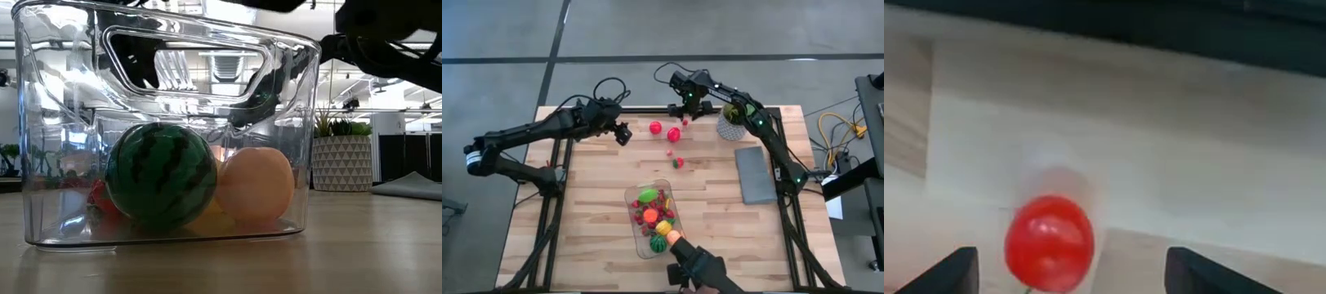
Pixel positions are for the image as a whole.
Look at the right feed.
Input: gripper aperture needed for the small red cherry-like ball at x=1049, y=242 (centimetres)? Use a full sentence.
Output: The span of the small red cherry-like ball at x=1049, y=242 from edge to edge is 2.4 centimetres.
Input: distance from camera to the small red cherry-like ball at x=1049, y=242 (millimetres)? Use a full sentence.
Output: The depth of the small red cherry-like ball at x=1049, y=242 is 117 millimetres.
